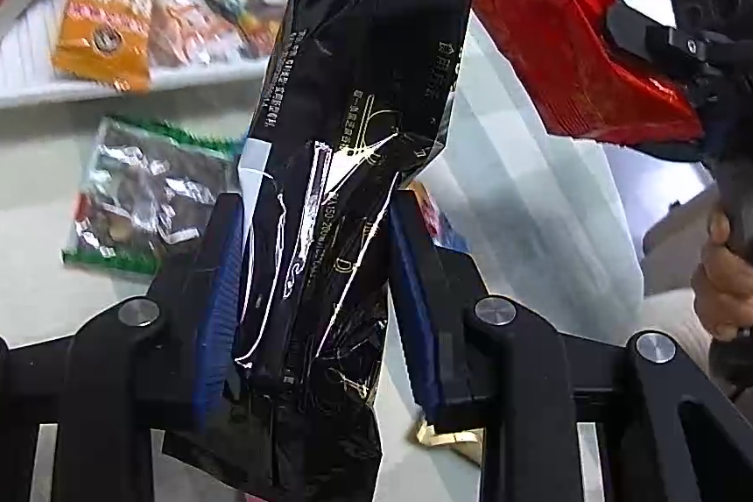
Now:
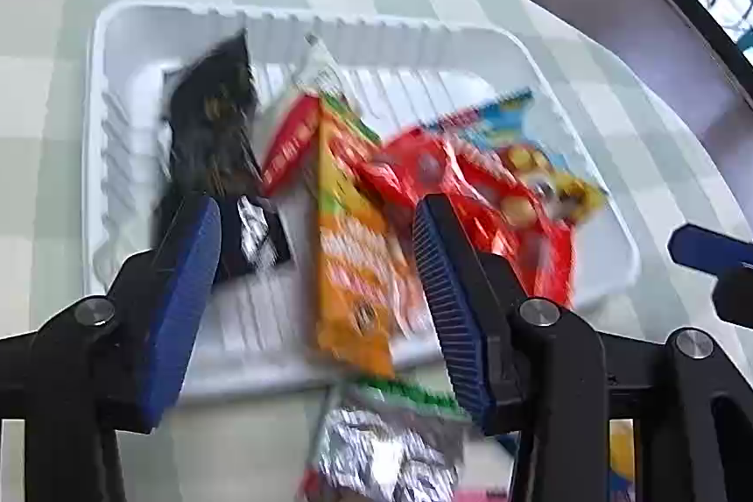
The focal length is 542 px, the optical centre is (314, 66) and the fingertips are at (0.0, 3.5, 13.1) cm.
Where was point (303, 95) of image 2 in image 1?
out of view
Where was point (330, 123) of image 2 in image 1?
out of view
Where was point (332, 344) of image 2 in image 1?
[70, 65]
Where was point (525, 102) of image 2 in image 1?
out of view
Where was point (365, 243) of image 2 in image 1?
out of view
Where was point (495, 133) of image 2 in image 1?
out of view
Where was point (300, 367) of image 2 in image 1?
[45, 85]
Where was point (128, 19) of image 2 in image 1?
out of view
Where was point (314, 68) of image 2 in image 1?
out of view
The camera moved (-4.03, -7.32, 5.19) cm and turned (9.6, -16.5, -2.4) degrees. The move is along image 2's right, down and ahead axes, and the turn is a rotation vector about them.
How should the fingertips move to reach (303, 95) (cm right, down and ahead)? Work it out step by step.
In image 1: out of view, so can't triangulate
Depth by eye ≈ 27.3 cm
Right of the camera = (x − centre x) × depth ÷ focal length = (303 − 314) × 27.3 ÷ 542 = -0.6 cm
Down from the camera = (y − centre y) × depth ÷ focal length = (95 − 66) × 27.3 ÷ 542 = 1.5 cm
Offset = (right, down, depth) − fingertips = (-0.6, 1.5, 27.3) − (0.0, 3.5, 13.1) = (-0.6, -2.0, 14.2) cm
Is that point where the fingertips would close? no
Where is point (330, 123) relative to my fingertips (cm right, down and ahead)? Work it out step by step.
In image 1: out of view, so can't triangulate
Depth by eye ≈ 25.3 cm
Right of the camera = (x − centre x) × depth ÷ focal length = (330 − 314) × 25.3 ÷ 542 = 0.7 cm
Down from the camera = (y − centre y) × depth ÷ focal length = (123 − 66) × 25.3 ÷ 542 = 2.7 cm
Offset = (right, down, depth) − fingertips = (0.7, 2.7, 25.3) − (0.0, 3.5, 13.1) = (0.7, -0.8, 12.2) cm
Is that point where the fingertips would close? no
